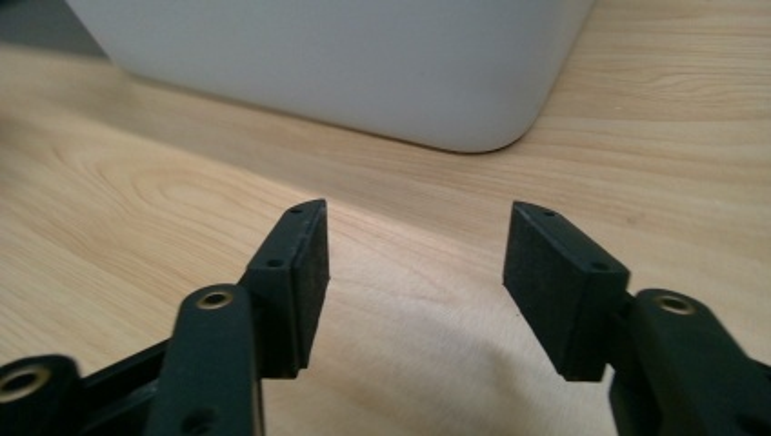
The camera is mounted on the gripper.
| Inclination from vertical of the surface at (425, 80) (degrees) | 3 degrees |
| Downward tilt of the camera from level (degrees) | 48 degrees |
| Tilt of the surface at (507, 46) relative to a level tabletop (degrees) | 87 degrees |
